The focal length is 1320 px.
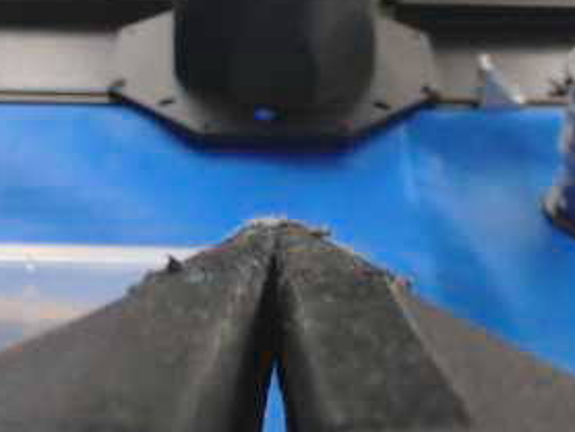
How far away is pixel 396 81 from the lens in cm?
78.6

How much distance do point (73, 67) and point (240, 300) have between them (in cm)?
70.7

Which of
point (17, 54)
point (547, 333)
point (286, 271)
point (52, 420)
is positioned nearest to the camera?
point (52, 420)

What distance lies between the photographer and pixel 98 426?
0.095m

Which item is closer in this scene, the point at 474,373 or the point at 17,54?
the point at 474,373

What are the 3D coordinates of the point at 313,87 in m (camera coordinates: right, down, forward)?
(0.015, -0.073, 0.750)

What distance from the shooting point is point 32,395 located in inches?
3.98

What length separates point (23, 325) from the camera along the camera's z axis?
19.84 inches

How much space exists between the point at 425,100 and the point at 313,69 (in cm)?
7.3

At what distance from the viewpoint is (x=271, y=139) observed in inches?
28.61

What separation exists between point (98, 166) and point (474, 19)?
1.012 feet

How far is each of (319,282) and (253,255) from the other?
0.015m

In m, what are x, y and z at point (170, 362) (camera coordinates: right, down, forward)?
(-0.010, 0.012, 0.110)

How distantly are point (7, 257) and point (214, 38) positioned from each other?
0.921ft

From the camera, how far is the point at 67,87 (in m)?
0.796

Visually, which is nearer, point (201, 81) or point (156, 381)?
point (156, 381)

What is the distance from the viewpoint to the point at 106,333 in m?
0.117

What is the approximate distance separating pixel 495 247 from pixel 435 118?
136 millimetres

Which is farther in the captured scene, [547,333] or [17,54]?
[17,54]

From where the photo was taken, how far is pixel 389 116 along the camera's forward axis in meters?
0.753

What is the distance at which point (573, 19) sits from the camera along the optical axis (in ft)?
2.939

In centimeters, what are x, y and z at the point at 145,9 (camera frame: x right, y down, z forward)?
(-9.4, -13.8, 87.6)

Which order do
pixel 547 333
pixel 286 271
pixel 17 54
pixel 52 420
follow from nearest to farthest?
pixel 52 420, pixel 286 271, pixel 547 333, pixel 17 54
